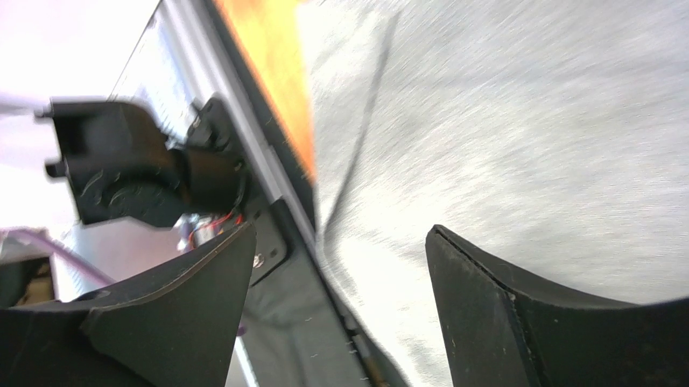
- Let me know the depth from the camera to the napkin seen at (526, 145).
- 0.202 meters
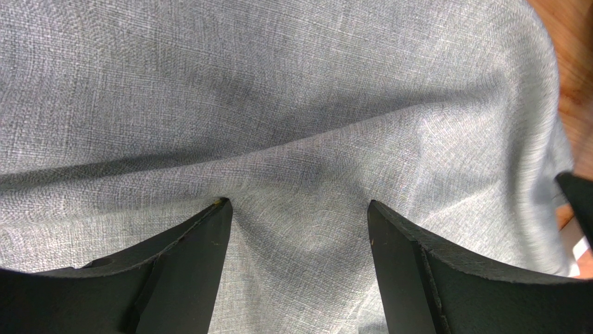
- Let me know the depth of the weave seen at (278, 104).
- 0.145 meters
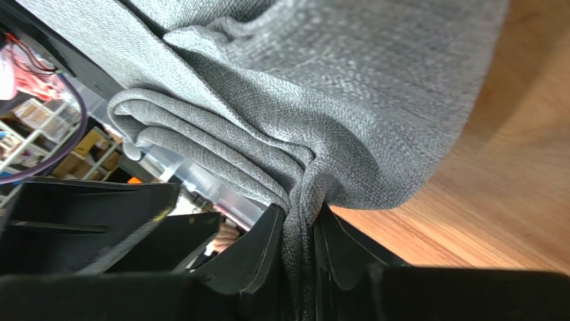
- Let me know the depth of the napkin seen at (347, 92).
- 0.089 meters
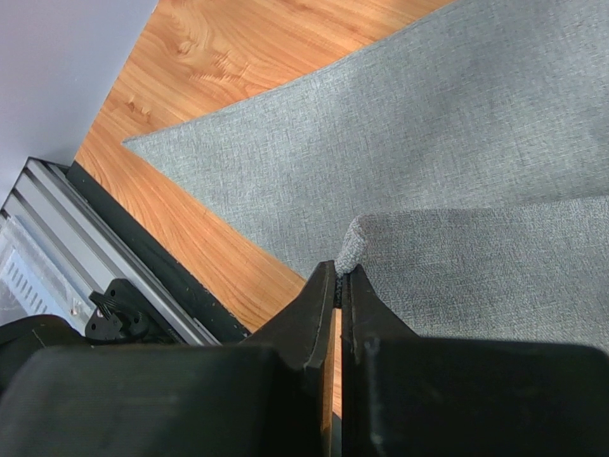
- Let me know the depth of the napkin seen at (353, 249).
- 0.142 meters
